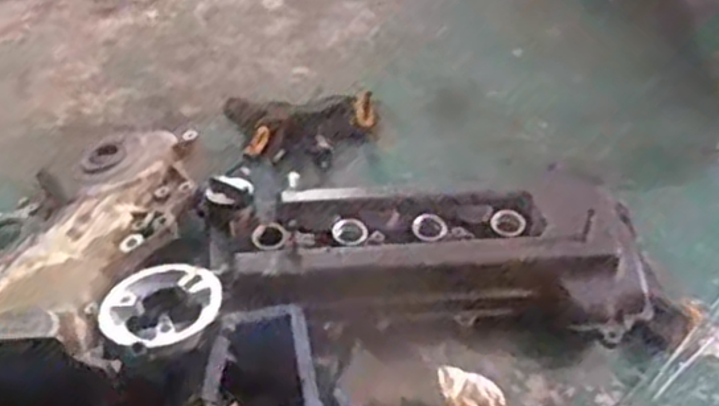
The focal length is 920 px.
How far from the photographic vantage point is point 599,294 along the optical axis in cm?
96.4

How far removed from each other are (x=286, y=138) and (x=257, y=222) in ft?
0.578

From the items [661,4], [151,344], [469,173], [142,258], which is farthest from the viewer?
[661,4]

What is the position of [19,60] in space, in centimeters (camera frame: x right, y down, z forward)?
(-48.1, -20.2, 129.6)

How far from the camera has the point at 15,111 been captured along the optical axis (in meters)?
1.240

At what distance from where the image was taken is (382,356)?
3.168 ft

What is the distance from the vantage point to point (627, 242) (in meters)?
1.013

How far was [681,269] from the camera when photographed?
1033mm

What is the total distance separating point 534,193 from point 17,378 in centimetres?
58.5

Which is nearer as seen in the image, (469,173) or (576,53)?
(469,173)

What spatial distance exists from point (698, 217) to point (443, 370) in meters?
0.379

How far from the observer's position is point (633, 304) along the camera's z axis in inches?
38.17

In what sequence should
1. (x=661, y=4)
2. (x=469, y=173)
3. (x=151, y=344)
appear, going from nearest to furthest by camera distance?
1. (x=151, y=344)
2. (x=469, y=173)
3. (x=661, y=4)

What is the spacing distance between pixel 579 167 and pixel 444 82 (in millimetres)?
207

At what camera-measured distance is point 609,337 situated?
3.167ft

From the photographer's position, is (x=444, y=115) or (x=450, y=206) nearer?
(x=450, y=206)

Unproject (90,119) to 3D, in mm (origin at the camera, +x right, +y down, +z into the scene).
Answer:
(-344, -106, 1172)

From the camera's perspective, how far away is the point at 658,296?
1006 mm

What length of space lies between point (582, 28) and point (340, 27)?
326 millimetres

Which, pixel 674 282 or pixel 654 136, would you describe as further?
pixel 654 136

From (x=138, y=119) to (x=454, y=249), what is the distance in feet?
1.401

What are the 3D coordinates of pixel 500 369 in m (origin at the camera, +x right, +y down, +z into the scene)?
(0.150, 0.177, 0.974)

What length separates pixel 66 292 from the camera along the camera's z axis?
92.9cm
